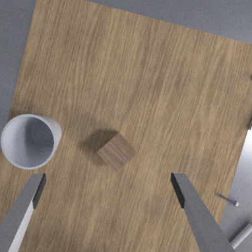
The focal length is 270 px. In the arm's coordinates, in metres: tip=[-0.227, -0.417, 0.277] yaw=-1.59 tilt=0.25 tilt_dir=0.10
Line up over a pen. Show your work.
Pen: at (243, 234)
Going straight down, the gripper lands at: (113, 123)
Offset right in the image ≈ 0.208 m
Offset up in the image ≈ -0.178 m
Image right, in the arm's axes = (cos(yaw), sin(yaw)) = (cos(-1.59), sin(-1.59)) = (-0.019, -1.000)
Image up, in the arm's axes = (-sin(yaw), cos(yaw)) = (1.000, -0.019)
Move = offset right · image right + offset up · image up = 0.208 · (-0.019, -1.000) + (-0.178) · (1.000, -0.019) = (-0.182, -0.205) m
New position = tip + move = (-0.227, -0.417) + (-0.182, -0.205) = (-0.409, -0.622) m
Length of the move = √((-0.182)² + (-0.205)²) = 0.274 m
Lined up before moving (within 0.02 m)? 0.274 ≥ 0.02, so no
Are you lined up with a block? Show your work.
Block: at (116, 151)
Going straight down, the gripper lands at: (113, 123)
Offset right in the image ≈ 0.005 m
Offset up in the image ≈ -0.037 m
Image right, in the arm's axes = (cos(yaw), sin(yaw)) = (cos(-1.59), sin(-1.59)) = (-0.019, -1.000)
Image up, in the arm's axes = (-sin(yaw), cos(yaw)) = (1.000, -0.019)
Move = offset right · image right + offset up · image up = 0.005 · (-0.019, -1.000) + (-0.037) · (1.000, -0.019) = (-0.037, -0.004) m
New position = tip + move = (-0.227, -0.417) + (-0.037, -0.004) = (-0.264, -0.421) m
Length of the move = √((-0.037)² + (-0.004)²) = 0.037 m
Lined up (within 0.02 m)? 0.037 ≥ 0.02, so no
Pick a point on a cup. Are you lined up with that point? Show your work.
Cup: at (30, 140)
Going straight down, the gripper lands at: (113, 123)
Offset right in the image ≈ -0.133 m
Offset up in the image ≈ -0.026 m
Image right, in the arm's axes = (cos(yaw), sin(yaw)) = (cos(-1.59), sin(-1.59)) = (-0.019, -1.000)
Image up, in the arm's axes = (-sin(yaw), cos(yaw)) = (1.000, -0.019)
Move = offset right · image right + offset up · image up = -0.133 · (-0.019, -1.000) + (-0.026) · (1.000, -0.019) = (-0.023, 0.133) m
New position = tip + move = (-0.227, -0.417) + (-0.023, 0.133) = (-0.250, -0.284) m
Length of the move = √((-0.023)² + 0.133²) = 0.135 m
Lined up (within 0.02 m)? 0.135 ≥ 0.02, so no
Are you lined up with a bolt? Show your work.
Bolt: at (234, 203)
Going straight down, the gripper lands at: (113, 123)
Offset right in the image ≈ 0.194 m
Offset up in the image ≈ -0.128 m
Image right, in the arm's axes = (cos(yaw), sin(yaw)) = (cos(-1.59), sin(-1.59)) = (-0.019, -1.000)
Image up, in the arm's axes = (-sin(yaw), cos(yaw)) = (1.000, -0.019)
Move = offset right · image right + offset up · image up = 0.194 · (-0.019, -1.000) + (-0.128) · (1.000, -0.019) = (-0.132, -0.192) m
New position = tip + move = (-0.227, -0.417) + (-0.132, -0.192) = (-0.359, -0.609) m
Length of the move = √((-0.132)² + (-0.192)²) = 0.233 m
Lined up (within 0.02 m)? 0.233 ≥ 0.02, so no
